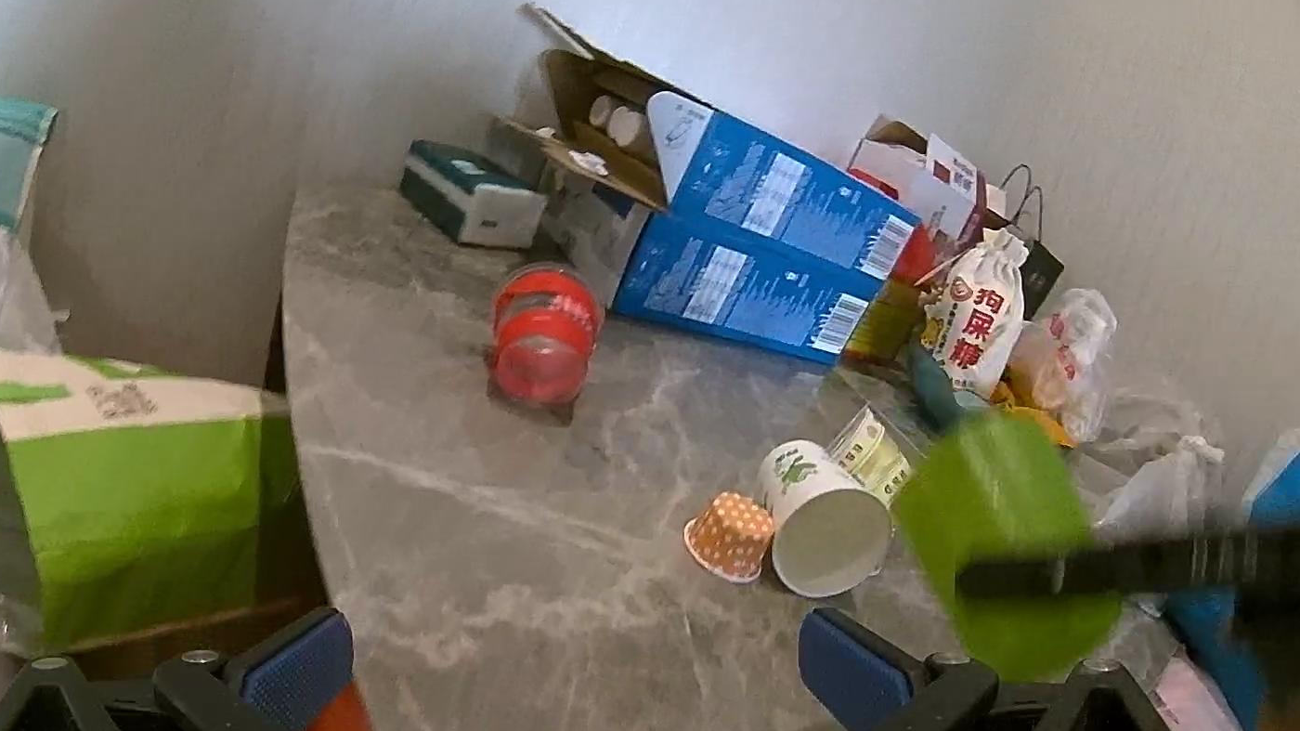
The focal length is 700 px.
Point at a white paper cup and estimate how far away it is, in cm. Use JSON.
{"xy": [825, 531], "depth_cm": 36.0}
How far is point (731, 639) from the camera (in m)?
0.325
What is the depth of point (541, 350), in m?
0.405
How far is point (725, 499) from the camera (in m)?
0.373
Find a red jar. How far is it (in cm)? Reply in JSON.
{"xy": [544, 336], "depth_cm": 40.4}
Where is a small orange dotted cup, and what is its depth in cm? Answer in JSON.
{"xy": [730, 536], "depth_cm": 35.5}
